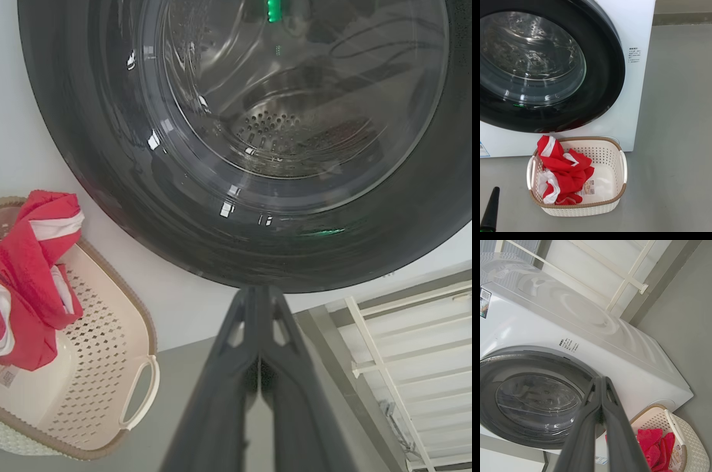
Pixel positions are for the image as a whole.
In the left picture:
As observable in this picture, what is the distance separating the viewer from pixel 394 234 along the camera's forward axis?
424 millimetres

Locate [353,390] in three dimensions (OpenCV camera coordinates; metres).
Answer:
(0.611, 0.803, 1.865)

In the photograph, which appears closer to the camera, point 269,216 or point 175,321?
point 269,216

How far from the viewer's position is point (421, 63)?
365 millimetres

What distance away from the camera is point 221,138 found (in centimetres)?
46.1

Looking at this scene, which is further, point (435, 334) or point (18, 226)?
point (435, 334)

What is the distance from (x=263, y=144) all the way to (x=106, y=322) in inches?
14.10

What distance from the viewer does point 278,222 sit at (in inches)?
17.93

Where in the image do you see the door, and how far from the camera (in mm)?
(296, 104), 431 mm

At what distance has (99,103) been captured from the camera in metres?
0.396

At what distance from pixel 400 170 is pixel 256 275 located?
20.6 centimetres

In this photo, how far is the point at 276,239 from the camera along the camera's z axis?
1.504ft

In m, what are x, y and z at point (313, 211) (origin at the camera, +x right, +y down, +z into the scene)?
(0.093, -0.028, 0.451)

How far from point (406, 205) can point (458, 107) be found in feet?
0.355

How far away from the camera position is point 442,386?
1.863 m

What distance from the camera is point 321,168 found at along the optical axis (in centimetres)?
45.1

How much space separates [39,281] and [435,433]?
2.400 metres

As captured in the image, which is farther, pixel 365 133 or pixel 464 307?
pixel 464 307

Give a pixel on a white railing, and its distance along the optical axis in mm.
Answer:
[458,367], 1797 mm
